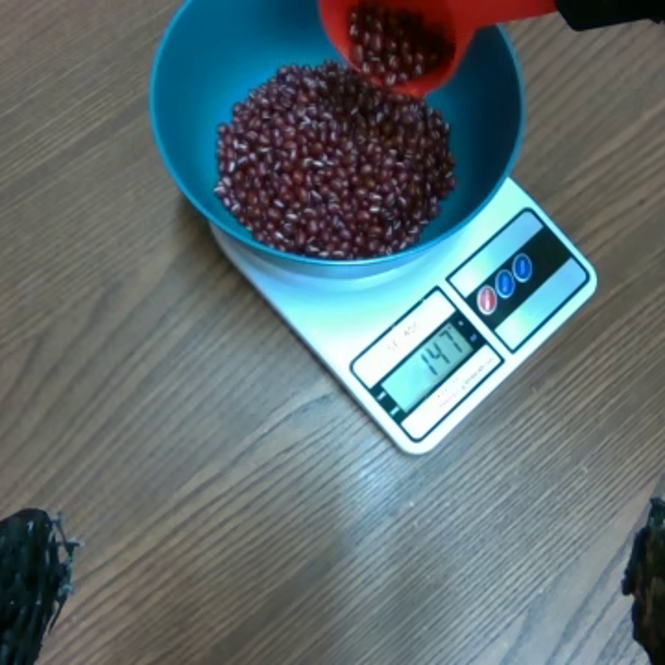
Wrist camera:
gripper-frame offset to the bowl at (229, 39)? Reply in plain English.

For the jaws to reach the bowl, they need to travel 2.5 in to the left, 2.9 in up and 10.5 in forward.

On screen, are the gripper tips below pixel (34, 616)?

No.

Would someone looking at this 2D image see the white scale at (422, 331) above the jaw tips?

Yes.

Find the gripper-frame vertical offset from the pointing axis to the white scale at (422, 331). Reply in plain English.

The TCP, moving up or down in the gripper frame to center on the white scale at (422, 331), needs to go 2.7 in down.

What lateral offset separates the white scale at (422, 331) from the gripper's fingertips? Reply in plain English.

The horizontal offset in the image from the tool tip to the white scale is 1.5 in to the right.

